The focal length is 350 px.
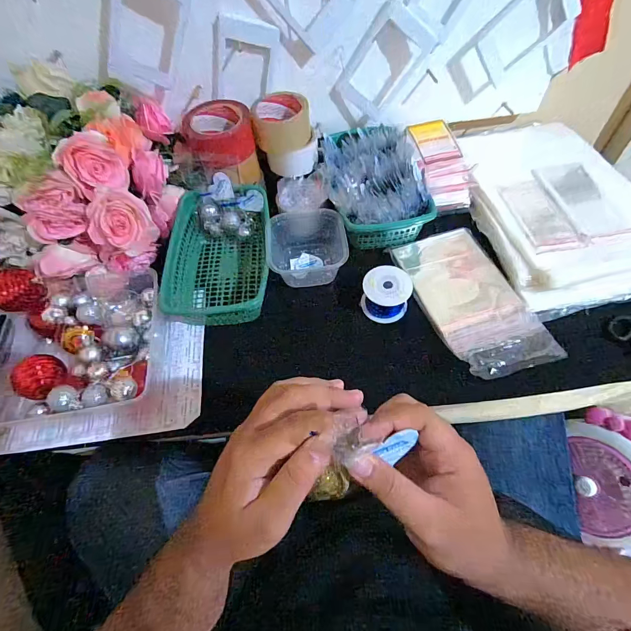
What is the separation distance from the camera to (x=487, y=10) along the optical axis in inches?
21.01

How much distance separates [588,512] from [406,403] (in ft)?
2.74

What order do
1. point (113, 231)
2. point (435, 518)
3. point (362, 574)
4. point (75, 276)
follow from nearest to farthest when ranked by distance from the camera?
point (435, 518)
point (362, 574)
point (113, 231)
point (75, 276)

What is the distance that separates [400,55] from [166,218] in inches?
18.24

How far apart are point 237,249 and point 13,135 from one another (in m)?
0.32

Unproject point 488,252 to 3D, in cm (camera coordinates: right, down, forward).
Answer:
(27.4, -10.0, 56.1)

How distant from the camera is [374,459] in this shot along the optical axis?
0.22 meters

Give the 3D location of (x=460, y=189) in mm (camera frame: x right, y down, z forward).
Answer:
(249, -217, 610)

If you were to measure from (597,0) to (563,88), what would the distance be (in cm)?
25.8

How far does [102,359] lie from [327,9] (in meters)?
0.58

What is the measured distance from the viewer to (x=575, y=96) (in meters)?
0.77

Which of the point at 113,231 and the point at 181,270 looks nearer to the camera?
the point at 113,231

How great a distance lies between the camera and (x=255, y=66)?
0.56 meters

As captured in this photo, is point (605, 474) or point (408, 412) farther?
point (605, 474)

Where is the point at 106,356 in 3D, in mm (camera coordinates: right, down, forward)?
(-275, 54, 466)

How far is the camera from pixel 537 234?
1.761 feet

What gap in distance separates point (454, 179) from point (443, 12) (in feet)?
0.78

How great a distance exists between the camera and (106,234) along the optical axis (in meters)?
0.47

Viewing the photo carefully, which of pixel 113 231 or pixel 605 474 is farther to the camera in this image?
pixel 605 474

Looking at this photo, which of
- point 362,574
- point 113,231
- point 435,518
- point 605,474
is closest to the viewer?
point 435,518

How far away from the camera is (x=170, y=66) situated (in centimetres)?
54.0

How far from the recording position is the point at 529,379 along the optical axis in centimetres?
45.7

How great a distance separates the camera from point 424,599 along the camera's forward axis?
0.31 m
